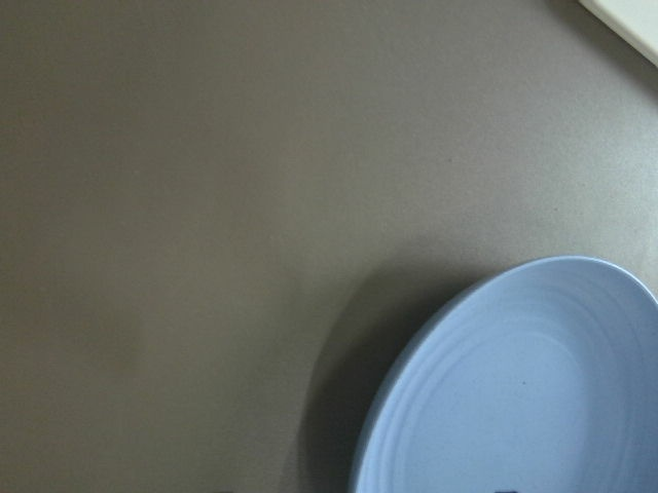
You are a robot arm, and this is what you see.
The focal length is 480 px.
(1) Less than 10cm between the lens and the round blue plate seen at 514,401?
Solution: No.
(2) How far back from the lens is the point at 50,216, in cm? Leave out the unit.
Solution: 16.8
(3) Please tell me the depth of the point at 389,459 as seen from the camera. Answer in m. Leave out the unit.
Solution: 0.234
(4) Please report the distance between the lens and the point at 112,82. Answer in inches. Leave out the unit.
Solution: 6.7
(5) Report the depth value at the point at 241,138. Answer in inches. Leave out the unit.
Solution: 7.6
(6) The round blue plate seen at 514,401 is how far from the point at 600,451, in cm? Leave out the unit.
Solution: 8.7
